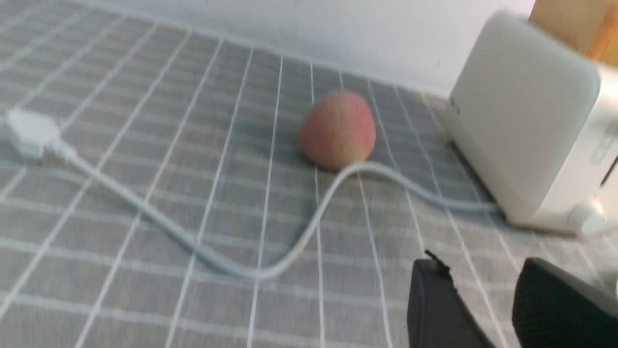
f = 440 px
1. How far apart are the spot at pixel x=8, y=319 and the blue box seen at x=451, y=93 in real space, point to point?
blue box not visible
